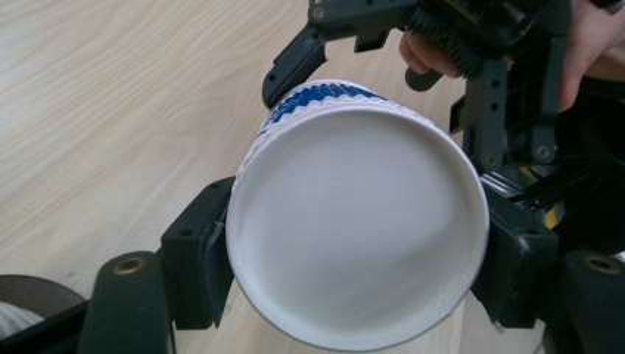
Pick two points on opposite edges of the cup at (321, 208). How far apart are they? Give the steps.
Actual size: about 6.0 cm
Opposite edges: (240, 168), (471, 283)
Apparent size = sqrt((471 - 240)^2 + (283 - 168)^2) = 258 px
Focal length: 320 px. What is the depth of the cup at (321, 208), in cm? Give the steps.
Depth = focal length * actual size / apparent size = 320 * 6.0 / 258 = 7.4 cm
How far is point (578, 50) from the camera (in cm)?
14.9
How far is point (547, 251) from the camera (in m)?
0.067
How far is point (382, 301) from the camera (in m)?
0.078
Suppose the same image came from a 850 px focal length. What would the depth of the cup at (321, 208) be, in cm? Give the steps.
Depth = focal length * actual size / apparent size = 850 * 6.0 / 258 = 19.8 cm
